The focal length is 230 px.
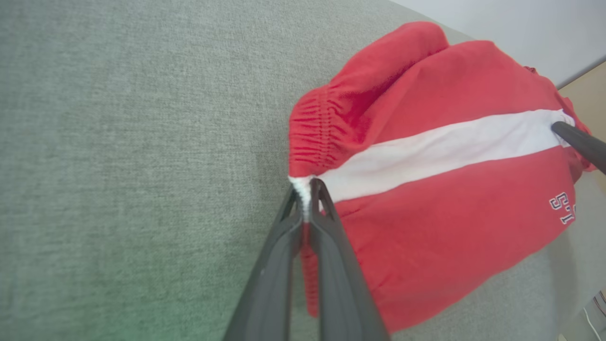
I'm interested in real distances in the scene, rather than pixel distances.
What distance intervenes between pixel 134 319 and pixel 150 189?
0.168 ft

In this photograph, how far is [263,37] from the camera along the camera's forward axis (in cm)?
16.1

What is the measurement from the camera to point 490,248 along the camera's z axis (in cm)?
14.9

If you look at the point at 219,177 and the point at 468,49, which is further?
the point at 468,49

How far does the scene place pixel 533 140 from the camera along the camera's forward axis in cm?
19.6

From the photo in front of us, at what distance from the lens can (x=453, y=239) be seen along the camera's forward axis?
0.141m

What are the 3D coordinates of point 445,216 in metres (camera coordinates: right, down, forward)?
(0.089, 0.023, 0.144)

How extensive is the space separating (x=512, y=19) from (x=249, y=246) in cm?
93.5

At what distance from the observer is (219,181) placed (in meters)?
0.111

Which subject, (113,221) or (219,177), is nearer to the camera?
(113,221)

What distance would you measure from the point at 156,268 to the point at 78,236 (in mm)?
31

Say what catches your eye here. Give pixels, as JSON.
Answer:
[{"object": "gathered elastic waistband", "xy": [317, 137]}]

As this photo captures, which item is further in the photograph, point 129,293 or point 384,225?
point 384,225

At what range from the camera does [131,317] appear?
8.2 centimetres

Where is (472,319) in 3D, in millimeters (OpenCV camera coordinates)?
(118, 98, 155)

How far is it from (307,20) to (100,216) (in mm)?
203

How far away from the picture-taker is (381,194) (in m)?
0.137

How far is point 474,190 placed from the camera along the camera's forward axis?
0.160 metres
